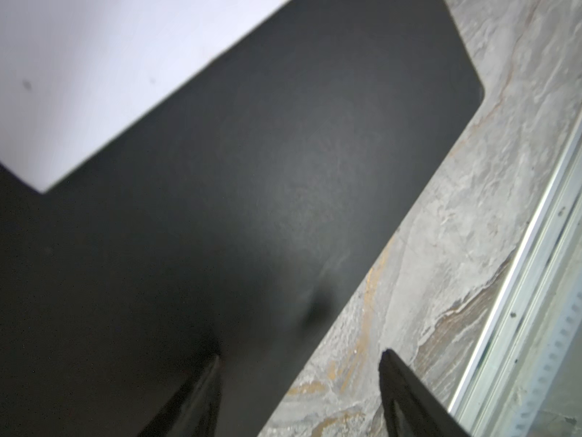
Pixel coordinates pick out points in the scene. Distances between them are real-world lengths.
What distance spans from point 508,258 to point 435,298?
67 millimetres

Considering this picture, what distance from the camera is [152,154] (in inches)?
3.06

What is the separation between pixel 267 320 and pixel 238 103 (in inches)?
3.10

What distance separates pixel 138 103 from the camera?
7.4 centimetres

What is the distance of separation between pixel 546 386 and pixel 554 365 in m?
0.019

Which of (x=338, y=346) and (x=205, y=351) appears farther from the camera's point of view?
(x=338, y=346)

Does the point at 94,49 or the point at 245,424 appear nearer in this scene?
the point at 94,49

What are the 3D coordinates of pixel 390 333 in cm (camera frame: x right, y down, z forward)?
(5.4, 5.9, 13.0)

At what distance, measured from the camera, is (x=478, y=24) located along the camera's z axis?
0.116m

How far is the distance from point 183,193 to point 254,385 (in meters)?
0.082

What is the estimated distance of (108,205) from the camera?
0.076m

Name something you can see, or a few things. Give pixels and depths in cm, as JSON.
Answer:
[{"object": "folder", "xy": [90, 75], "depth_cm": 7.0}]

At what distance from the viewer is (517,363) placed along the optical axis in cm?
18.4

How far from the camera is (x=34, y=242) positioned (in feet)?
0.233

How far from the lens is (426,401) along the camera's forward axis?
64mm

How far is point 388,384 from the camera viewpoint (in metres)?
0.082

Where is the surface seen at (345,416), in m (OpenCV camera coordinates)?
(0.030, 0.100, 0.129)

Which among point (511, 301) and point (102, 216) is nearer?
point (102, 216)
